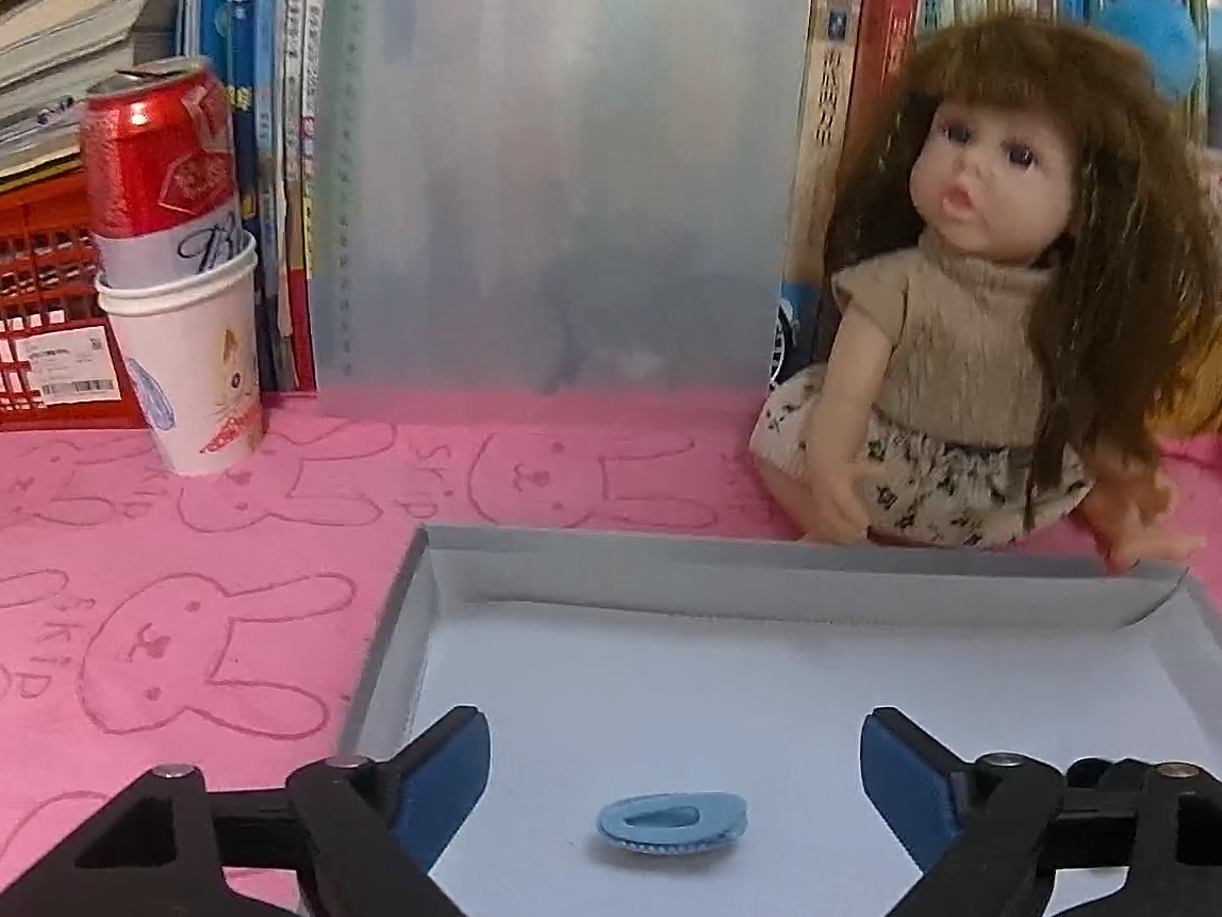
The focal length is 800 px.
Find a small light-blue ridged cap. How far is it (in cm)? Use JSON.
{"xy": [675, 822], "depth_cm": 20.4}
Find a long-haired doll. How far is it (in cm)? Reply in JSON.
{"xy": [962, 327], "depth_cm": 30.1}
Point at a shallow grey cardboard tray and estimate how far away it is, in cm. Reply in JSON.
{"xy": [909, 593], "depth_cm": 27.6}
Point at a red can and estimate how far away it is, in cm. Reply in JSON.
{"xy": [162, 166], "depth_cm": 22.9}
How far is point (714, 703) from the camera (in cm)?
24.7
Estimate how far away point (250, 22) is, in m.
0.265
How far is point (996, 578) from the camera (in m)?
0.275
